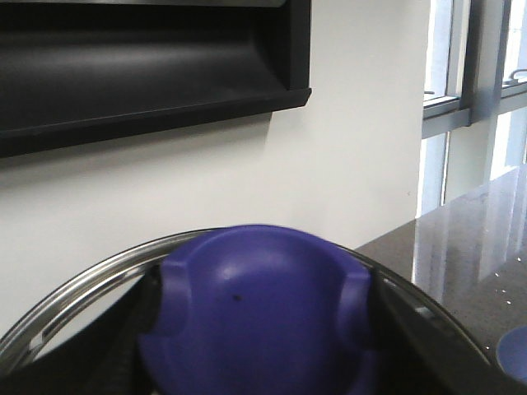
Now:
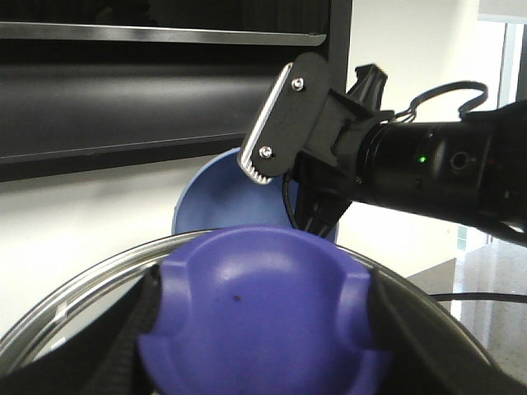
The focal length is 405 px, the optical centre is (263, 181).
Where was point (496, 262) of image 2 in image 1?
[453, 221]
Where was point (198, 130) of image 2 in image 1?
[156, 102]
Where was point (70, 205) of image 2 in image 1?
[15, 192]
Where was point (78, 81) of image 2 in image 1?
[13, 51]
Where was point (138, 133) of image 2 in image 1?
[88, 108]
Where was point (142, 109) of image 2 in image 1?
[90, 81]
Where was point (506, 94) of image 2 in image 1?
[455, 56]
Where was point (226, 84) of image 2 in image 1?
[182, 50]
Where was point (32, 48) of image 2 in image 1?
out of view
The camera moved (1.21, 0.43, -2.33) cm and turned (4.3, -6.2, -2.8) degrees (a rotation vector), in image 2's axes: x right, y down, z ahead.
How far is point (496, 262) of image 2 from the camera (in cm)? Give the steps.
Same point in image 1: (453, 221)
Lens distortion: small
Without the rotation = (453, 221) rotated by (-4.3, 6.2, 2.8) degrees = (509, 266)
Disparity in x = 509 − 496 = 13 px
Pixels from centre = 509 − 263 = 246 px
Depth = (focal length × move right − pixels from centre × move ahead) ÷ disparity = (405 × 1.21 − 246 × (-2.33)) ÷ 13 = (490.05 − (-573.18)) ÷ 13 = 1063.23 ÷ 13 = 81.8 cm
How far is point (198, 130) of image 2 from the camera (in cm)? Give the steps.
Same point in image 1: (156, 102)
Lens distortion: small
Without the rotation = (156, 102) rotated by (-4.3, 6.2, 2.8) degrees = (206, 131)
Disparity in x = 206 − 198 = 8 px, too small to triangulate
Depth ≈ 45.2 cm
